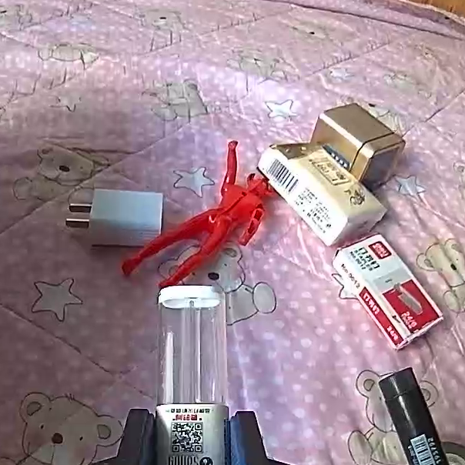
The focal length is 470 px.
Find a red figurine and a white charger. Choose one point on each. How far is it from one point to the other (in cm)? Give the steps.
Red figurine: at (206, 235), depth ~ 28.8 cm
White charger: at (118, 221), depth ~ 26.5 cm
Offset across the image ~ 5.1 cm
Depth offset = 28.8 - 26.5 = 2.3 cm
Total distance = sqrt(offset across the image**2 + depth offset**2) = sqrt(5.1**2 + 2.3**2) = 5.6 cm
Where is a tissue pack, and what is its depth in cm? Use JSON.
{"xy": [322, 192], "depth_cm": 27.9}
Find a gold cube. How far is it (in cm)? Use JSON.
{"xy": [360, 142], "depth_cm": 29.7}
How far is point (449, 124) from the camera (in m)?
0.416
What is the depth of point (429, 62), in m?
0.503
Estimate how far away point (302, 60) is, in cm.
44.1
